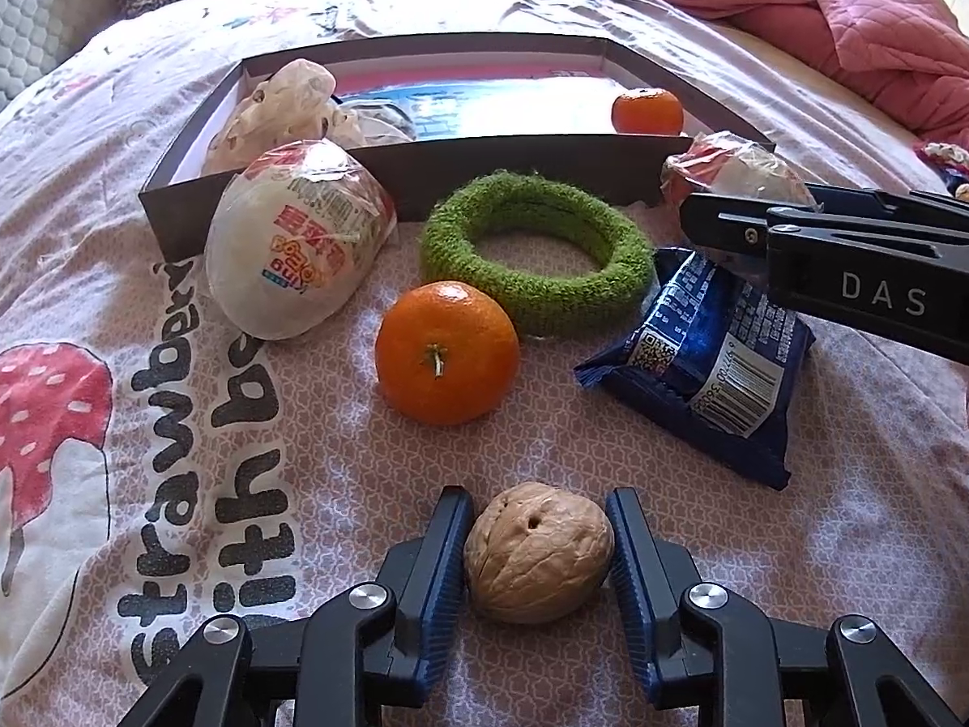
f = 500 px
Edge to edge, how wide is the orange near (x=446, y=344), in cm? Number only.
3.7
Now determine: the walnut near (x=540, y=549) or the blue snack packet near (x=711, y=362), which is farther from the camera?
blue snack packet
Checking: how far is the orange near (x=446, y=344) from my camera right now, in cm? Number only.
12.1
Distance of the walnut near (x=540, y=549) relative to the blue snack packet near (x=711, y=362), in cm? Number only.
7.2
